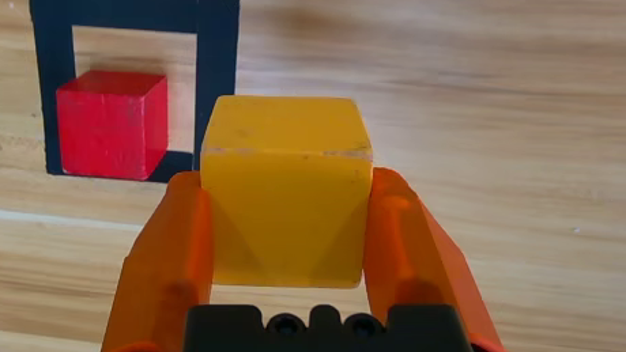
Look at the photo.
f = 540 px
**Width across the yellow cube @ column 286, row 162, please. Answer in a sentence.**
Side to side, the width of the yellow cube @ column 286, row 162 is about 40 mm.

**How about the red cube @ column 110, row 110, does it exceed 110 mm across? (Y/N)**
N

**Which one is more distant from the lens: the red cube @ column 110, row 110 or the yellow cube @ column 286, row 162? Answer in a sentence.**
Measured from the camera, the farther of the red cube @ column 110, row 110 and the yellow cube @ column 286, row 162 is the red cube.

